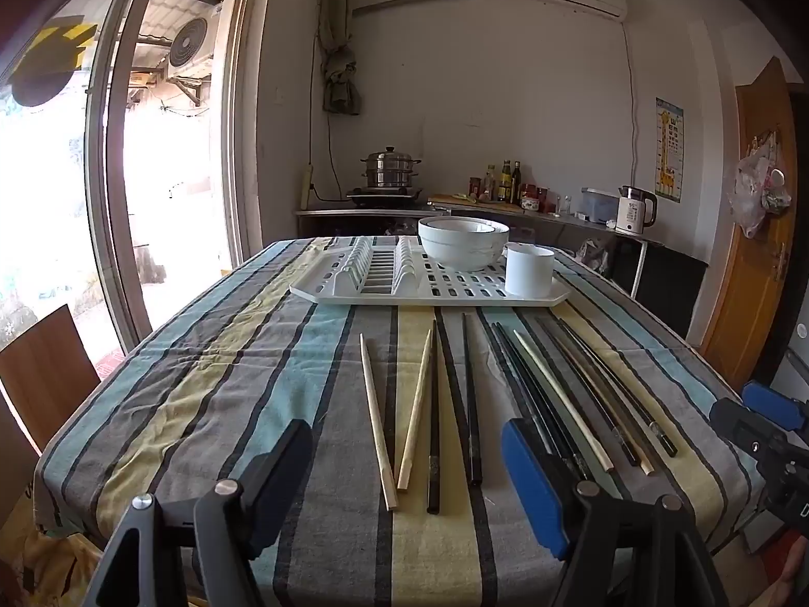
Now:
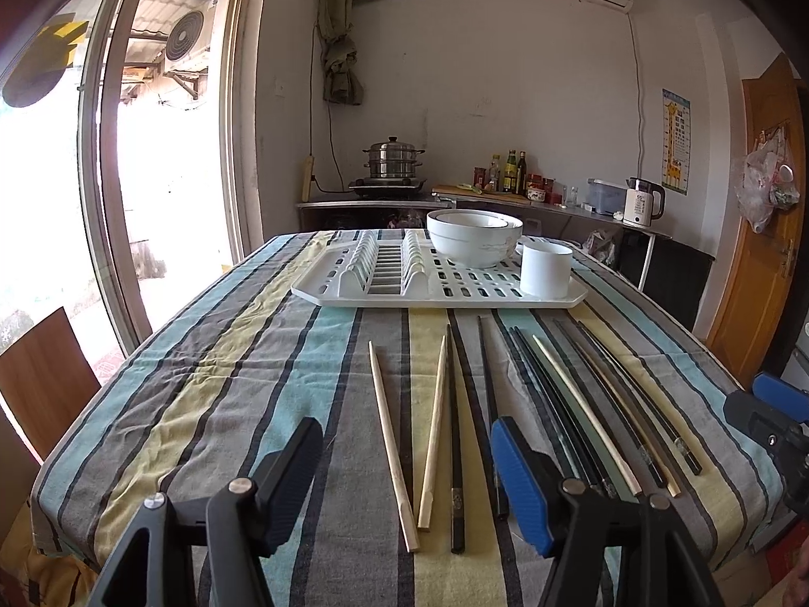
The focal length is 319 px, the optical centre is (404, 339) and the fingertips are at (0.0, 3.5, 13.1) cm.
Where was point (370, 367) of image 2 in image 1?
[360, 356]
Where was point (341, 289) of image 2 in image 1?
[336, 289]
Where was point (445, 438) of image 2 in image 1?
[425, 416]
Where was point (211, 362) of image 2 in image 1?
[214, 351]
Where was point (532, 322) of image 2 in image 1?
[514, 319]
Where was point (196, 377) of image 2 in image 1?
[200, 364]
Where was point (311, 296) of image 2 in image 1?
[308, 294]
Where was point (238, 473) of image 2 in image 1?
[237, 444]
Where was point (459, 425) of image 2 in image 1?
[439, 405]
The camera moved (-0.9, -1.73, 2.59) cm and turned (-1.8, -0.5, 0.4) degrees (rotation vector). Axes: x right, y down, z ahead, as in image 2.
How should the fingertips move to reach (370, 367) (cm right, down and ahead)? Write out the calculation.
In image 1: (360, 356)
Lens distortion: small
Corrected for the turn = (360, 356) rotated by (1.8, 0.5, -0.4) degrees = (363, 346)
Disparity in y = 346 - 367 = -21 px
Pixels from centre = 346 - 339 = 7 px
Depth = (focal length * move down - pixels from centre * move ahead) / disparity = (319 * (-1.73) - 7 * 2.59) / (-21) = (-551.87 - 18.13) / (-21) = -570 / (-21) = 27.1 cm
Right of the camera = (x - centre x) * depth / focal length = (370 - 404) * 27.1 / 319 = -2.9 cm
Down from the camera = (y - centre y) * depth / focal length = (367 - 339) * 27.1 / 319 = 2.4 cm
From the fingertips = (right, down, depth) - fingertips = (-2.9, 2.4, 27.1) - (0.0, 3.5, 13.1) = (-2.9, -1.1, 14.0) cm
Between the fingers? no
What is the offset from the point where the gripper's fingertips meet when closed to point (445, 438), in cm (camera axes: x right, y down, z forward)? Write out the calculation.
In image 1: (425, 416)
Lens distortion: too large to triangulate
Depth ≈ 20.2 cm
Right of the camera ≈ 2.7 cm
Down from the camera ≈ 6.6 cm
From the fingertips = (right, down, depth) - fingertips = (2.7, 6.6, 20.2) - (0.0, 3.5, 13.1) = (2.7, 3.1, 7.1) cm
Between the fingers? no
